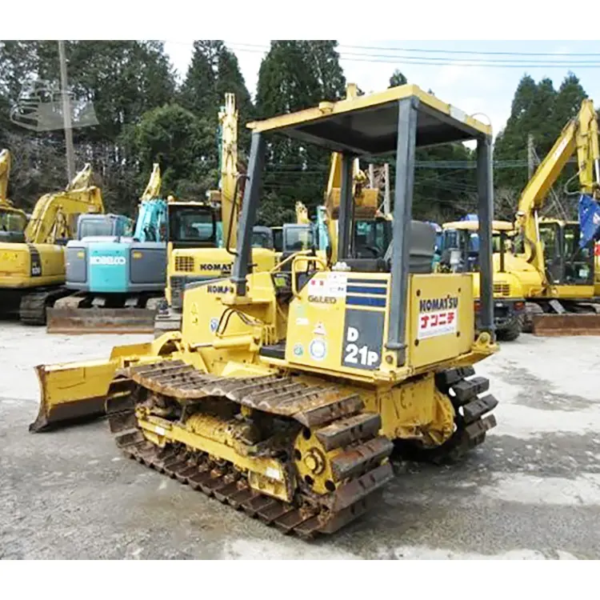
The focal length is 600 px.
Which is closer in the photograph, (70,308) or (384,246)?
(384,246)

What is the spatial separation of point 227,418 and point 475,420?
1.84 meters

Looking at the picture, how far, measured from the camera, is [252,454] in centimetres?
354

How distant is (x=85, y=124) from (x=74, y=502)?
26.1 metres

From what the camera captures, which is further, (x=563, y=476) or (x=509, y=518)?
(x=563, y=476)

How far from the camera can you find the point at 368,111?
3.47 meters

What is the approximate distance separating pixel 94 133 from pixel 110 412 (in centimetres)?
3137

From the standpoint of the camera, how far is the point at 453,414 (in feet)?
14.1

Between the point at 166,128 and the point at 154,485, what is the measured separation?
2756cm

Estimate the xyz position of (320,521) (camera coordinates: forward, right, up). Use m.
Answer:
(3.23, 0.11, -1.20)

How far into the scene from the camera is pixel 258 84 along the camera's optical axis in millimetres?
32812

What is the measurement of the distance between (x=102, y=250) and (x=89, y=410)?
7.14m

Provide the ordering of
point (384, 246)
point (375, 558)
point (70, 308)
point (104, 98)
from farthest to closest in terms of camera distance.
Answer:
point (104, 98) → point (70, 308) → point (384, 246) → point (375, 558)

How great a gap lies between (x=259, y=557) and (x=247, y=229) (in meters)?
2.00

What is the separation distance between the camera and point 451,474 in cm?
429

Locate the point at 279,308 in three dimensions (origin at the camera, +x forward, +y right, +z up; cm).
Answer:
(409, -14, -6)

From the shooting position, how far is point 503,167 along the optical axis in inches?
1406

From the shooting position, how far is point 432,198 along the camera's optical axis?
32594 millimetres

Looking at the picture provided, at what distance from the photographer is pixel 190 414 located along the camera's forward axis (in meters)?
4.16

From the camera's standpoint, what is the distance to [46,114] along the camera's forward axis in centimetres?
2286

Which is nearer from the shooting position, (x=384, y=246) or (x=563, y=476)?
(x=563, y=476)

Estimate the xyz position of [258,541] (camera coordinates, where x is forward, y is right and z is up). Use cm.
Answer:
(325, -22, -132)

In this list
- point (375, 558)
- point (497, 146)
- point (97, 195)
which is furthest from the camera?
point (497, 146)
